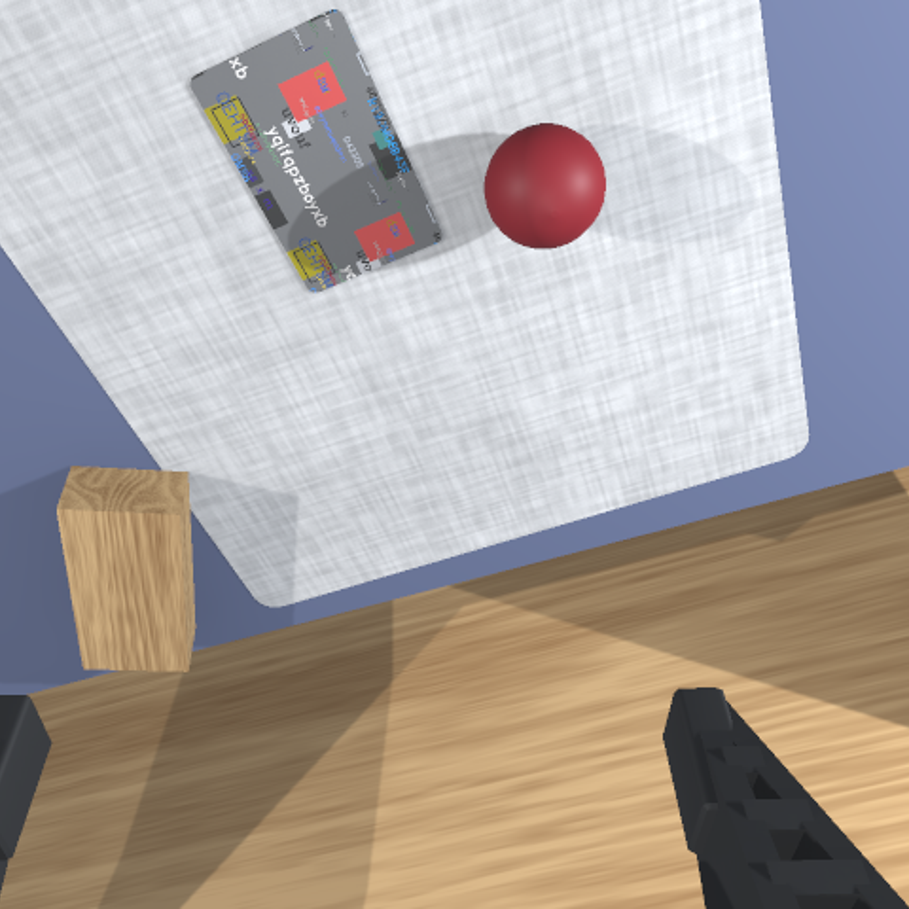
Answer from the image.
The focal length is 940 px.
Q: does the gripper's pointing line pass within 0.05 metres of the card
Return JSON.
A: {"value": true}
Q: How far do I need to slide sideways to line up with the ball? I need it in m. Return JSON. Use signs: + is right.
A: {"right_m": 0.047}
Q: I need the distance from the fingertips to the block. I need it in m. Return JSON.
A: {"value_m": 0.303}
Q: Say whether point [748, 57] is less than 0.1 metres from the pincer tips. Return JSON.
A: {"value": false}
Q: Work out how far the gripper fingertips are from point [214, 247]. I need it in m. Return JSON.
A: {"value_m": 0.251}
